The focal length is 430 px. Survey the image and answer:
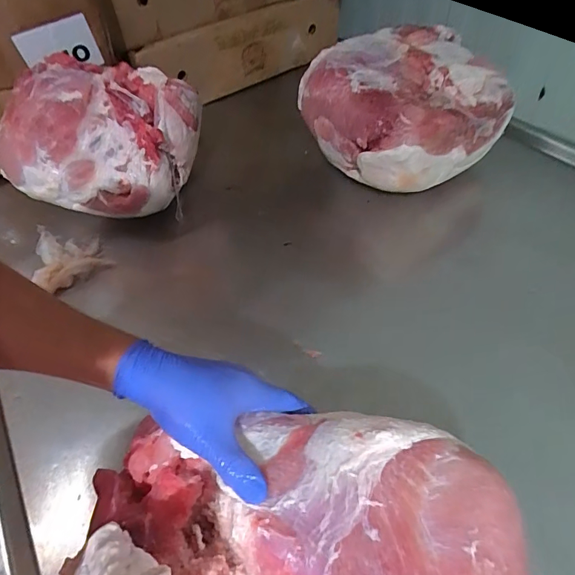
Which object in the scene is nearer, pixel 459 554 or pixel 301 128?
pixel 459 554

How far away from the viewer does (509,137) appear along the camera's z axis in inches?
31.16

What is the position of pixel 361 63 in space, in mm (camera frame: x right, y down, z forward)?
(125, -380, 725)

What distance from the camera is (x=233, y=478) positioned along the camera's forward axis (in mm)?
322

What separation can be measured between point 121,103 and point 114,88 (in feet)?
0.10

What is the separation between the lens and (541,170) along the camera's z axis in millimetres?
808

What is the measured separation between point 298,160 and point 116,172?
0.41m

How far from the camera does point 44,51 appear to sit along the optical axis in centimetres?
81.4

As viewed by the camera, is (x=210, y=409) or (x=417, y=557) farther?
(x=210, y=409)

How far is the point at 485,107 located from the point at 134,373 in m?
0.66

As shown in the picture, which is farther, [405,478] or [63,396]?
[63,396]

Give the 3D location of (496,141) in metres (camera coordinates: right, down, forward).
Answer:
(0.389, -0.272, 0.797)

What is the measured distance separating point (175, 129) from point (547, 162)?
2.251 feet

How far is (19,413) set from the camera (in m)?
0.59

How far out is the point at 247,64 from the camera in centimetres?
106.8

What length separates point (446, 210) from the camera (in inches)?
33.50

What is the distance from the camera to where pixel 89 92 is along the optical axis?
729mm

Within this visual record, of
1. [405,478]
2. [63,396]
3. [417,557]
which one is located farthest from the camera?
[63,396]

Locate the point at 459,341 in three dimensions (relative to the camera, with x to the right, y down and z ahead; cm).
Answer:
(39.7, 12.5, 98.8)

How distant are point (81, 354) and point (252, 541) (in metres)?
0.19

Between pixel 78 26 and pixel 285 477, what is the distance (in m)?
0.91

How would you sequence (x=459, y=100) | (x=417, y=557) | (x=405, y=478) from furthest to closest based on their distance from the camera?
1. (x=459, y=100)
2. (x=405, y=478)
3. (x=417, y=557)

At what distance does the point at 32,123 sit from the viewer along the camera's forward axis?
713 mm
